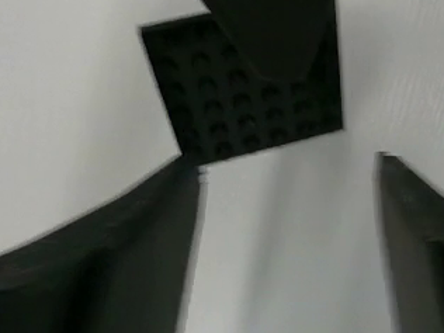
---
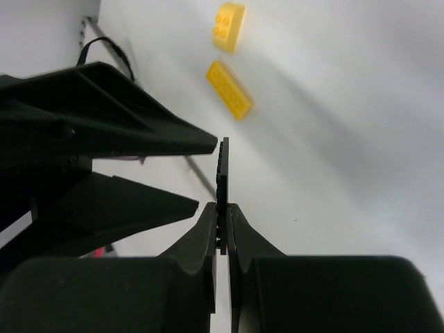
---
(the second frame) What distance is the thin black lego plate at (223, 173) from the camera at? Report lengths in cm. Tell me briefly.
12.3 centimeters or so.
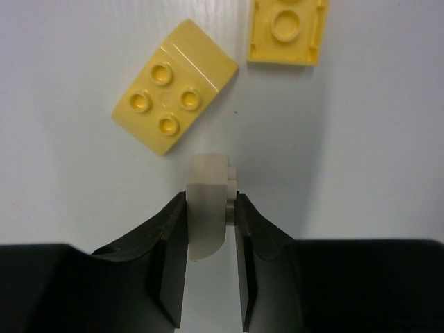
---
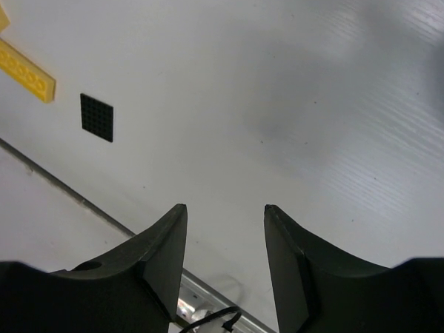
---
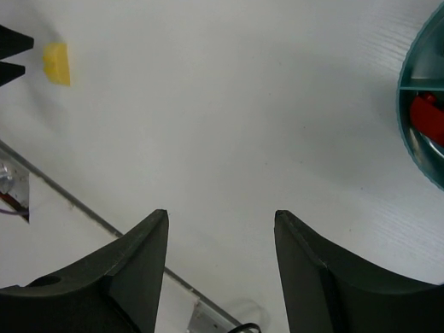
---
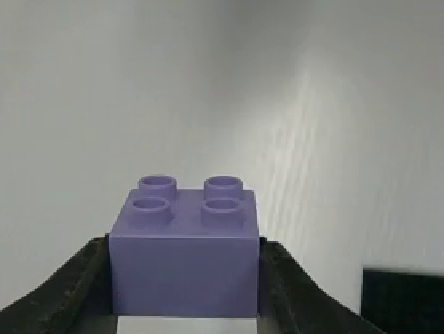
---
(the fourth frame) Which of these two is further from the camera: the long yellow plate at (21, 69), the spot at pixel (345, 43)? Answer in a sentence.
The long yellow plate at (21, 69) is further away.
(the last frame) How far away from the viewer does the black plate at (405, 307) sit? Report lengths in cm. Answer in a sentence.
The depth is 33.4 centimeters.
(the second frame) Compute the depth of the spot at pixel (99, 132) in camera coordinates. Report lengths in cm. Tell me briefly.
About 11.6 centimeters from the camera.
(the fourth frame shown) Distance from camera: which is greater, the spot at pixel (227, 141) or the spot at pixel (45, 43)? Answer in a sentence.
The farther one is the spot at pixel (45, 43).
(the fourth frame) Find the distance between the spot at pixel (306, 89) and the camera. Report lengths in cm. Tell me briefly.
Looks like 23.8 centimeters.
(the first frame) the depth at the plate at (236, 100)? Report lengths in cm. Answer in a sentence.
I'd say 14.1 centimeters.
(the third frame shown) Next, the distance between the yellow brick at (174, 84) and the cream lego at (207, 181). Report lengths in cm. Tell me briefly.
Around 4.6 centimeters.
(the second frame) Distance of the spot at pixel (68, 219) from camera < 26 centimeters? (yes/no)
Yes
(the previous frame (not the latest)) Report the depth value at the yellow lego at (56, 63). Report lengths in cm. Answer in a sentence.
The yellow lego at (56, 63) sits about 49.3 centimeters away.
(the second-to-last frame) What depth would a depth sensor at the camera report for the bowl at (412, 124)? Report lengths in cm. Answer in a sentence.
Its depth is about 23.8 centimeters.
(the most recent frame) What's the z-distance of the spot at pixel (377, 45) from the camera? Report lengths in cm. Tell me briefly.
Roughly 37.9 centimeters from the viewpoint.
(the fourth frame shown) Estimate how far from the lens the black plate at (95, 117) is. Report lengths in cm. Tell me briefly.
Roughly 35.7 centimeters from the viewpoint.
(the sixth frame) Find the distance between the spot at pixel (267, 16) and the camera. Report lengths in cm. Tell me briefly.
Around 39.1 centimeters.
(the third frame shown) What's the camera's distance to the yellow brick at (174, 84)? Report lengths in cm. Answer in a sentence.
I'd say 11.8 centimeters.
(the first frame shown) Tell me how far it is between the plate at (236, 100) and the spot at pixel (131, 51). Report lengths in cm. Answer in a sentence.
It's about 23.7 centimeters.
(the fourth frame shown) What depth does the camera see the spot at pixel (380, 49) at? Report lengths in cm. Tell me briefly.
Approximately 20.4 centimeters.
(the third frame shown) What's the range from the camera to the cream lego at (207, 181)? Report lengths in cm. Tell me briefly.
Depth: 12.6 centimeters.
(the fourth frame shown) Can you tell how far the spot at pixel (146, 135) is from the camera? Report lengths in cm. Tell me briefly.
Somewhere near 33.6 centimeters.
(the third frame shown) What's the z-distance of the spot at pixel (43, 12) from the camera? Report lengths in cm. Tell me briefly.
12.6 centimeters from the camera.
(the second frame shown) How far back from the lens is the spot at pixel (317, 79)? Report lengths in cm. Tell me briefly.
Maybe 31.1 centimeters.
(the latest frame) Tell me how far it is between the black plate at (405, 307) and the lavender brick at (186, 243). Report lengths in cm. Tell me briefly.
roughly 24.0 centimeters
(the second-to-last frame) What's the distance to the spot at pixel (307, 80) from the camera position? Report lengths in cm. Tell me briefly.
Approximately 33.0 centimeters.
